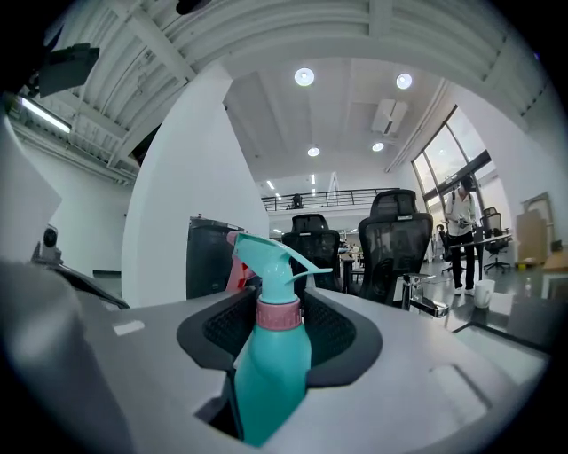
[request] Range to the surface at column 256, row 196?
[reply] about 3.59 m
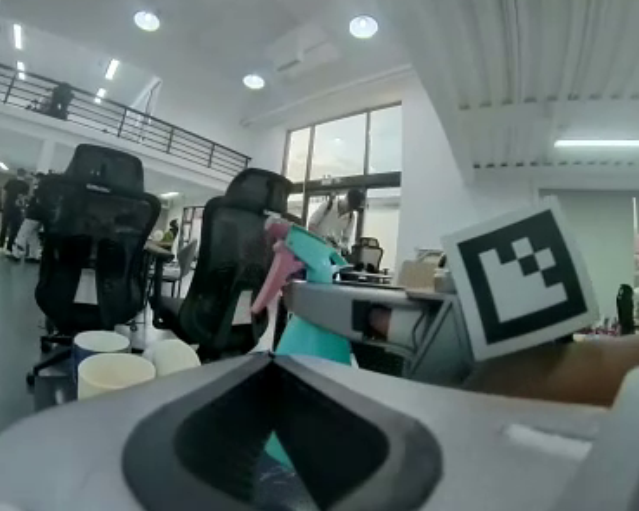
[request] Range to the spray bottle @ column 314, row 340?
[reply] about 0.20 m
